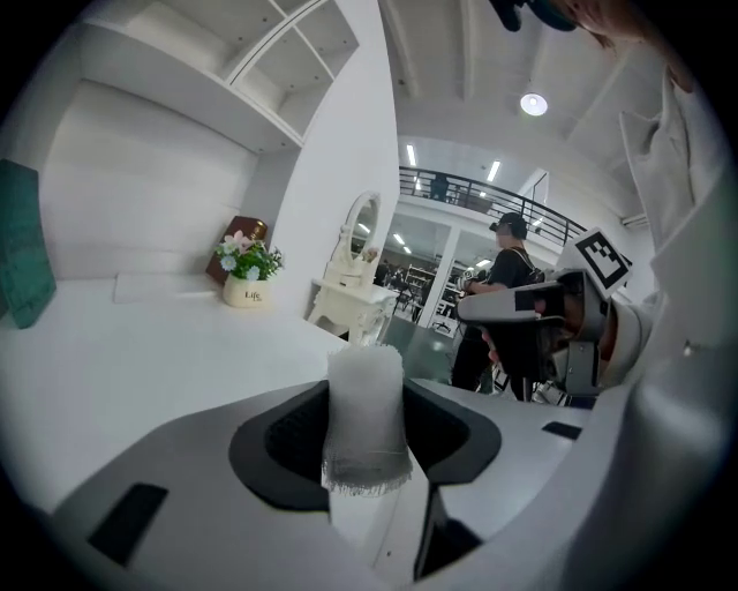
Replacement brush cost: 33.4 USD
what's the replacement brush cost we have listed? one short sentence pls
The replacement brush cost is listed as 33.4 USD.
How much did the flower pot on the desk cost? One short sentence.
The photo doesn't show what the flower pot cost, so I can't tell.
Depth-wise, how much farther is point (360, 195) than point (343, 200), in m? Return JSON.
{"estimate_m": 0.168}
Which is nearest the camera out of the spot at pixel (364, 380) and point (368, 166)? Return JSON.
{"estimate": "spot at pixel (364, 380)"}
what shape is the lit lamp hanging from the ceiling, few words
Round, like a disc
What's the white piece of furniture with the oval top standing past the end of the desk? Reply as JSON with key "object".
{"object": "vanity table with mirror"}
